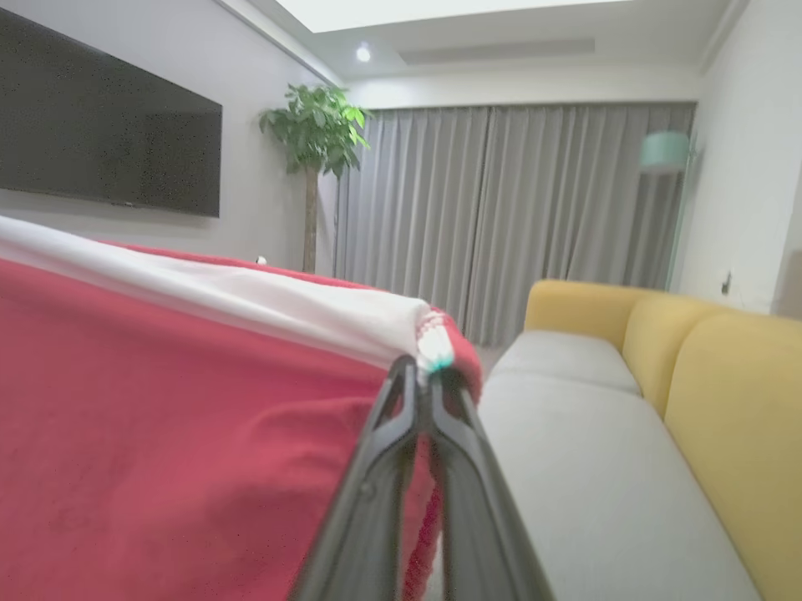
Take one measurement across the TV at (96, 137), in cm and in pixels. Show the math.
True size ≈ 71.2 cm
Opposite edges: (88, 199), (108, 55)
Size in pixels = √((108 − 88)² + (199 − 55)²) = 145 px
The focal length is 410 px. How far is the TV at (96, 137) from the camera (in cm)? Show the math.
Depth = focal length × true size / size in pixels = 410 × 71.2 / 145 = 201.3 cm
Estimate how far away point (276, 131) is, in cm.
309.5
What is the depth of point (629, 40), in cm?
284.9
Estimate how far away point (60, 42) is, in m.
1.724
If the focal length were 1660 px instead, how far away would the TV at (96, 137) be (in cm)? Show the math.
Depth = focal length × true size / size in pixels = 1660 × 71.2 / 145 = 815.1 cm
